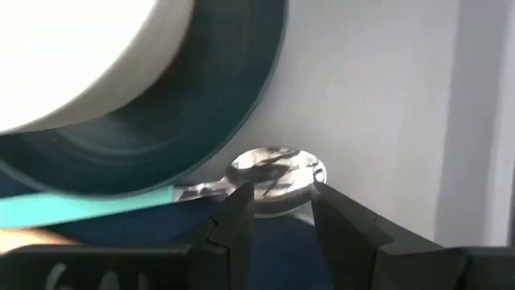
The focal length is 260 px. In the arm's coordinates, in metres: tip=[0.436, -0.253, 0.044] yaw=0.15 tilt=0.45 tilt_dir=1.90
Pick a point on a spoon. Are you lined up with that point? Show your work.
Spoon: at (282, 169)
Spot straight below the gripper: (283, 185)
Gap right in the image ≈ -0.001 m
Gap up in the image ≈ 0.009 m
Image right, in the arm's axes = (cos(yaw), sin(yaw)) = (cos(0.15), sin(0.15)) = (0.989, 0.149)
Image up, in the arm's axes = (-sin(yaw), cos(yaw)) = (-0.149, 0.989)
Move = gap right × image right + gap up × image up = -0.001 × (0.989, 0.149) + 0.009 × (-0.149, 0.989) = (-0.002, 0.009) m
Goal = tip + move = (0.436, -0.253) + (-0.002, 0.009) = (0.434, -0.244) m
Length of the move = √((-0.002)² + 0.009²) = 0.009 m
Lined up (within 0.02 m)? 0.009 < 0.02, so yes
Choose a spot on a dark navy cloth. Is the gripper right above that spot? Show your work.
Dark navy cloth: at (288, 264)
Spot straight below the gripper: (283, 185)
Gap right in the image ≈ 0.002 m
Gap up in the image ≈ -0.041 m
Image right, in the arm's axes = (cos(yaw), sin(yaw)) = (cos(0.15), sin(0.15)) = (0.989, 0.149)
Image up, in the arm's axes = (-sin(yaw), cos(yaw)) = (-0.149, 0.989)
Move = gap right × image right + gap up × image up = 0.002 × (0.989, 0.149) + (-0.041) × (-0.149, 0.989) = (0.008, -0.040) m
Goal = tip + move = (0.436, -0.253) + (0.008, -0.040) = (0.444, -0.293) m
Length of the move = √(0.008² + (-0.040)²) = 0.041 m
Lined up (within 0.02 m)? 0.041 ≥ 0.02, so no
